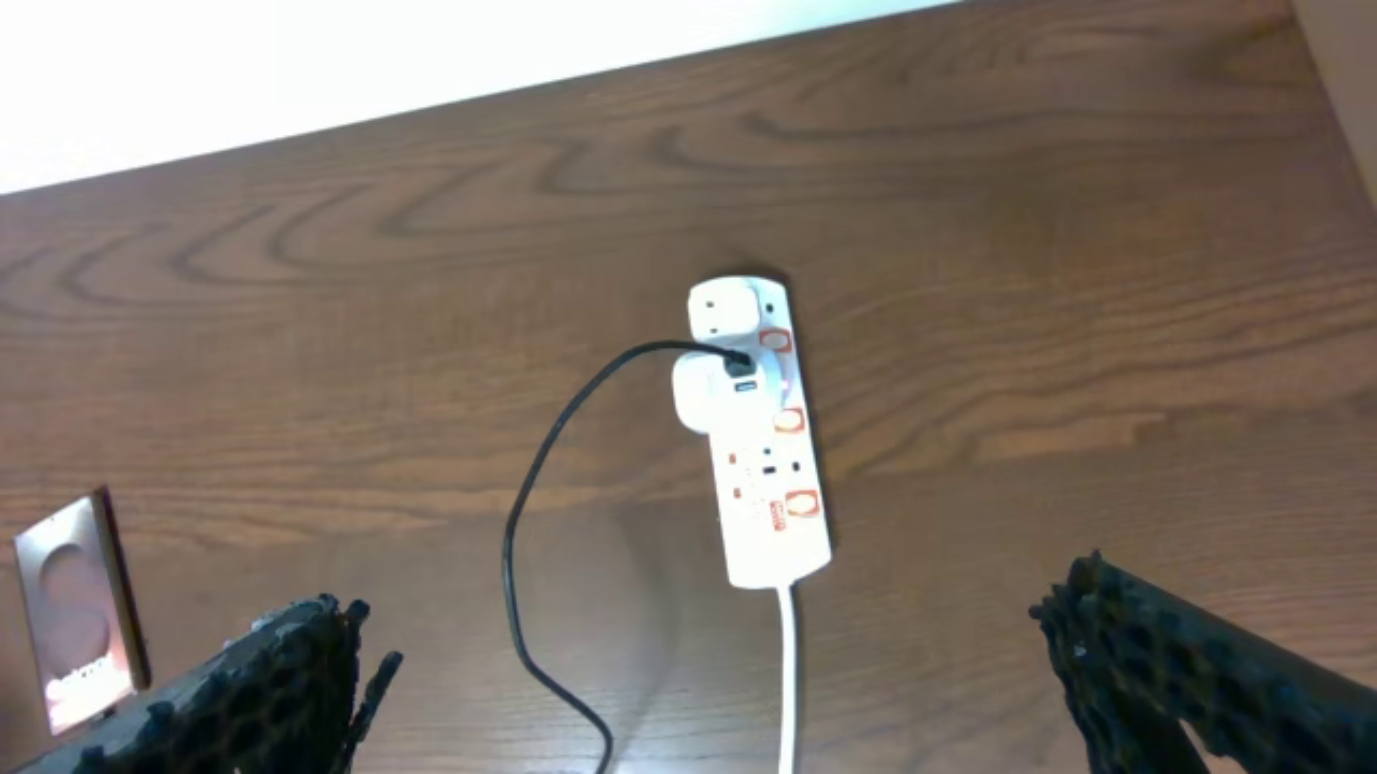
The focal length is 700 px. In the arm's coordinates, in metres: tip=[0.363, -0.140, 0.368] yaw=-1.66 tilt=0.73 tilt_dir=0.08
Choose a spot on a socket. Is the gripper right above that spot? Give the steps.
Socket: pixel (767, 465)
Spot straight below the gripper: (769, 601)
Error right in the picture ≈ 0.000 m
Error up in the picture ≈ 0.084 m
Picture right, in the arm's axes = (cos(yaw), sin(yaw)) = (cos(-1.66), sin(-1.66)) = (-0.089, -0.996)
Picture up, in the arm's axes = (-sin(yaw), cos(yaw)) = (0.996, -0.089)
Move = error right × picture right + error up × picture up = 0.000 × (-0.089, -0.996) + 0.084 × (0.996, -0.089) = (0.084, -0.007) m
New position = tip + move = (0.363, -0.140) + (0.084, -0.007) = (0.447, -0.147) m
Distance to move = √(0.084² + (-0.007)²) = 0.084 m
Lined up (within 0.02 m)? 0.084 ≥ 0.02, so no
